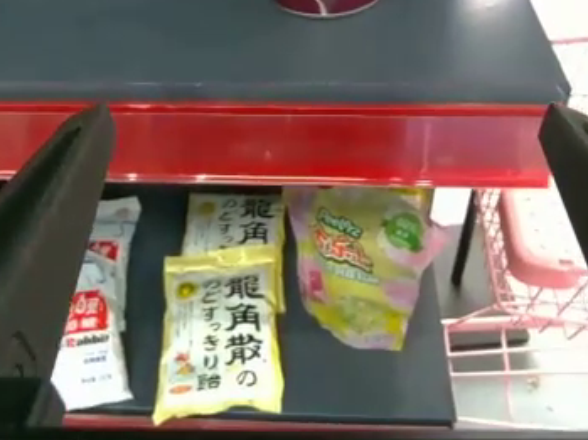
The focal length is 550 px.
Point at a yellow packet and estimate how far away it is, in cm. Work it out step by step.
Pixel: (219, 375)
Edges: (210, 251), (218, 411)
Span in pixels = sqrt((218 - 210)^2 + (411 - 251)^2) = 160 px
Physical span ≈ 21.0 cm
Depth = focal length * physical span / span in pixels = 550 * 21.0 / 160 = 72.2 cm
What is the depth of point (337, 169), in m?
0.308
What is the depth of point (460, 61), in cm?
30.9
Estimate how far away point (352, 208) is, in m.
0.615
